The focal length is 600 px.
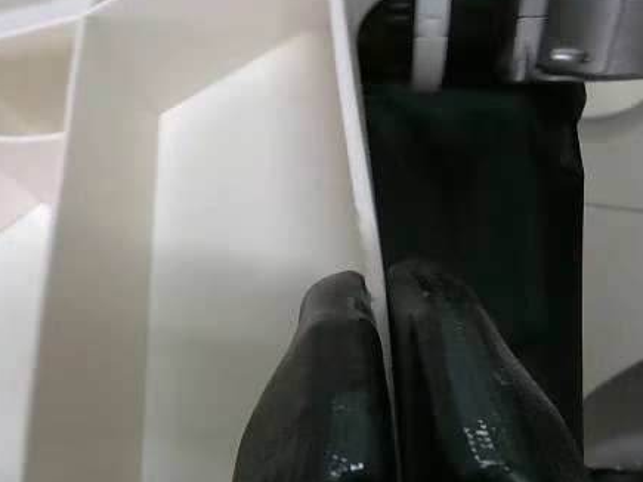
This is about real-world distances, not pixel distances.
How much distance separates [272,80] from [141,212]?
0.166 feet

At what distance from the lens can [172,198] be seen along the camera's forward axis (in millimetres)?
154

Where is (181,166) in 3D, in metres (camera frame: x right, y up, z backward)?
(-0.036, 0.019, -0.158)

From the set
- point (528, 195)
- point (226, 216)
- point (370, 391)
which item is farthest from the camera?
point (528, 195)

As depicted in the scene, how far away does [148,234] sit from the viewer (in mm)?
149

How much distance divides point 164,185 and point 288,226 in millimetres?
38

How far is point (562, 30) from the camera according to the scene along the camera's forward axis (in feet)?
0.634

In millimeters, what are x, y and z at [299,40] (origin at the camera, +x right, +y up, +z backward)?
(-6, 57, -171)

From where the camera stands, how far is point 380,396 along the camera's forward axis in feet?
0.217

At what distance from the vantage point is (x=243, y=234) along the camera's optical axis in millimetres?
142

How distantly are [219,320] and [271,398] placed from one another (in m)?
0.065

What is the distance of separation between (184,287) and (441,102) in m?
0.127

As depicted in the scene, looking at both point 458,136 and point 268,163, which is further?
point 458,136

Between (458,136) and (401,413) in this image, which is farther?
(458,136)

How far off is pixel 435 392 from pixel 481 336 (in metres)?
0.010

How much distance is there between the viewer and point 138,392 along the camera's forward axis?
0.130m

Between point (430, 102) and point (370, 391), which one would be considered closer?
point (370, 391)

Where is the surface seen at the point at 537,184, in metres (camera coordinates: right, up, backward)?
(0.074, 0.019, -0.206)

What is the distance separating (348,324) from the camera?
76mm

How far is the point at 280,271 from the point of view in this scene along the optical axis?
0.442 feet

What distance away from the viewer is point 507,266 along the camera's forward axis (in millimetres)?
193

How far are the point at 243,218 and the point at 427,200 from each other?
80 millimetres

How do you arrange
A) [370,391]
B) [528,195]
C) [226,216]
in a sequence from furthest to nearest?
[528,195], [226,216], [370,391]
